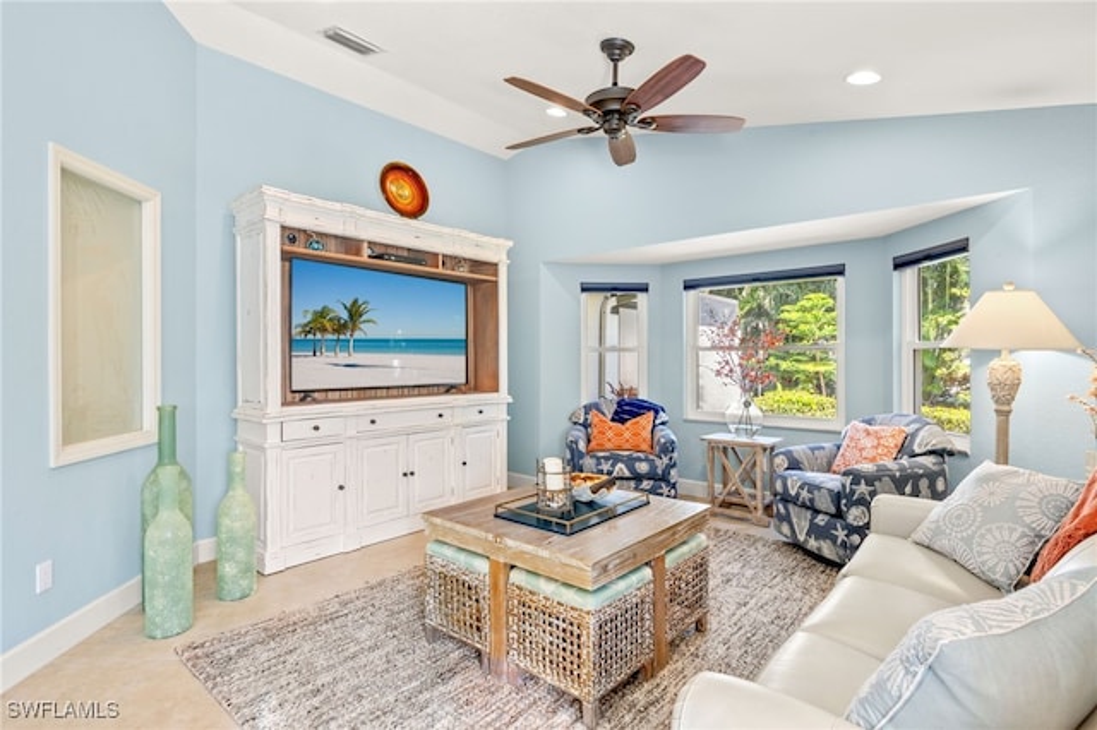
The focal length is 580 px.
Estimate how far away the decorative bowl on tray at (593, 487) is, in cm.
270.1
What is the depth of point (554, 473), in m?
2.525
